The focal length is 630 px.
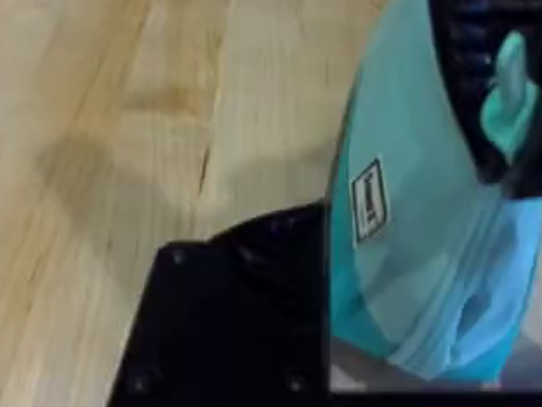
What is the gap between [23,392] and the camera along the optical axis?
0.242 metres

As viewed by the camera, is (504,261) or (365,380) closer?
(504,261)

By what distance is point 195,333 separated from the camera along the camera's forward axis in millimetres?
131

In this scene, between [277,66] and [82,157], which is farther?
[277,66]

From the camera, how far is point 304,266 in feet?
0.474

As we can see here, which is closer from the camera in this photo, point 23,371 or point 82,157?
point 23,371

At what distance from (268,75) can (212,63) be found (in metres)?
0.032

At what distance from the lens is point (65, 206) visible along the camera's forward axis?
0.955 ft

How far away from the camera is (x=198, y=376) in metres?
0.121

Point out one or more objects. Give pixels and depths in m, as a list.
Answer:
- bag [435, 249]: 0.212 m

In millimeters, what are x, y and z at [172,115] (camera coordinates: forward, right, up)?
(330, -50, 45)

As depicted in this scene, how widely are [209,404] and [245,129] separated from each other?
0.227m

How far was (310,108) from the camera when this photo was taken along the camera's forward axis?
34.2 cm

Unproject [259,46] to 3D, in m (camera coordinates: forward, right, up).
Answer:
(0.369, -0.006, 0.092)

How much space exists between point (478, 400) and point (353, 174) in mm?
129

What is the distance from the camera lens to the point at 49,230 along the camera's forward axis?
0.928 ft

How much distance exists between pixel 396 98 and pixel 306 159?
113 mm

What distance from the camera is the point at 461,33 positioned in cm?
16.0
